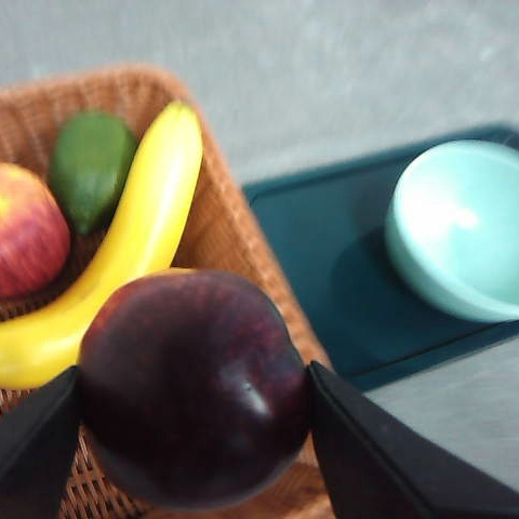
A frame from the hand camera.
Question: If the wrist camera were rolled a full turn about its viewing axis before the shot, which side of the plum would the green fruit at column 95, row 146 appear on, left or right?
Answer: left

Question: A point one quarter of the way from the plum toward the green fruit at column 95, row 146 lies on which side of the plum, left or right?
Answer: left

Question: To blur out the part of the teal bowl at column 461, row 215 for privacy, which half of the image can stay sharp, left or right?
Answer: left

